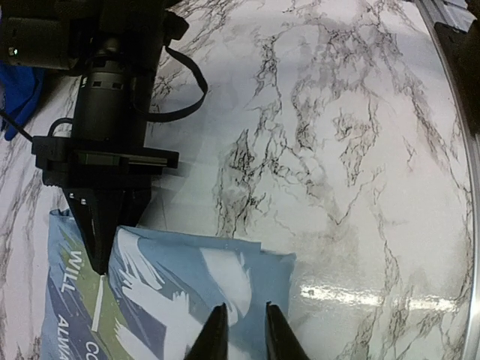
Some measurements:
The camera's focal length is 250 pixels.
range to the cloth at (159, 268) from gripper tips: 6.5 cm
